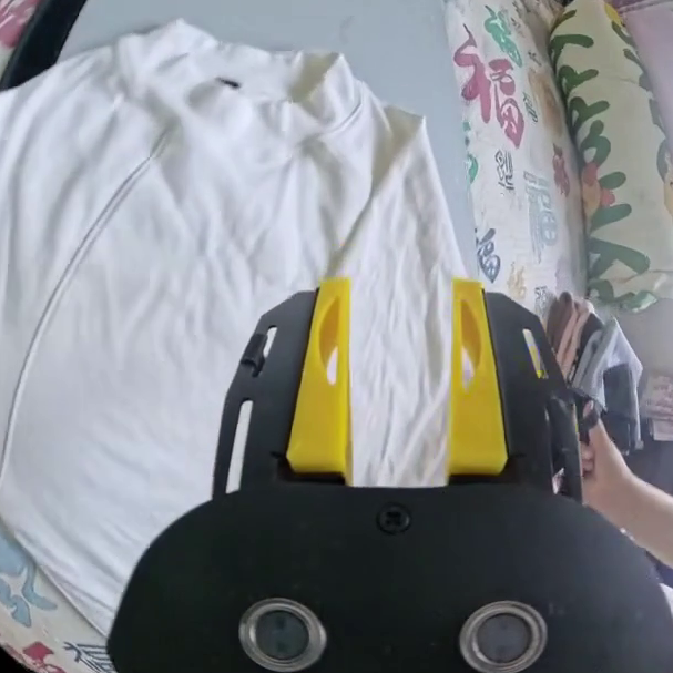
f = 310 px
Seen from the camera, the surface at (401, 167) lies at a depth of 313mm.
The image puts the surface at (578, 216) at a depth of 713mm.
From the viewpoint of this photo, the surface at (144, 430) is 236mm away.
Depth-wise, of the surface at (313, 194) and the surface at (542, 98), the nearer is the surface at (313, 194).
